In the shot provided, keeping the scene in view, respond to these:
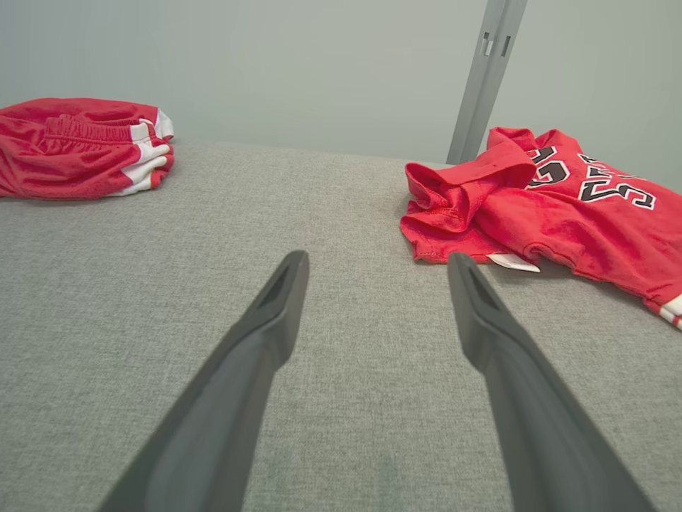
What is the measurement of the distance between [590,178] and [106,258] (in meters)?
0.379

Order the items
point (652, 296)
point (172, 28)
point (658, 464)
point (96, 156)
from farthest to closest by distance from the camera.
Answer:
point (172, 28) → point (96, 156) → point (652, 296) → point (658, 464)

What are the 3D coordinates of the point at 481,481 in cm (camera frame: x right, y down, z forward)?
(6.4, 10.3, 15.4)

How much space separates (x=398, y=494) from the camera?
150mm

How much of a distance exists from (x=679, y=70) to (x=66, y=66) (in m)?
1.190

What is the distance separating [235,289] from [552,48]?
2.392 feet

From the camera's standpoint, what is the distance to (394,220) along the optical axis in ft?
0.982

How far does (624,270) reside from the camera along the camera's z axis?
23.1 cm

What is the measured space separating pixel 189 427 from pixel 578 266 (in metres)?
0.279

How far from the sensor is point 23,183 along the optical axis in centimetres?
27.8

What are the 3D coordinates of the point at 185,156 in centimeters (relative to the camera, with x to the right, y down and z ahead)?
(-16.6, -10.8, 38.3)

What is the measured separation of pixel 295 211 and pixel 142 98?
22.71 inches

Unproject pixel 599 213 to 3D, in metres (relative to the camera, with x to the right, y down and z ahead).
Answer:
(0.203, -0.033, 0.251)

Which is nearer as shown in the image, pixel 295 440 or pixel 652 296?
pixel 295 440

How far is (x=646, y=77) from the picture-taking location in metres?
0.615

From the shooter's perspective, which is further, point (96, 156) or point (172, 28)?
point (172, 28)

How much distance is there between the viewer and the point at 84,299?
217 millimetres

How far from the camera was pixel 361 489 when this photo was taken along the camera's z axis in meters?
0.151

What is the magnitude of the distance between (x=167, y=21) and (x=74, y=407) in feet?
2.180

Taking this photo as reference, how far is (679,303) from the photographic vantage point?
0.723ft

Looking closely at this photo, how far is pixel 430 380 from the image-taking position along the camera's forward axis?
0.612 feet

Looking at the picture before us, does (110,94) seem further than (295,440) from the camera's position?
Yes

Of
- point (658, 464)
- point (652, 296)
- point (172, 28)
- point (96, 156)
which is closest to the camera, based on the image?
point (658, 464)
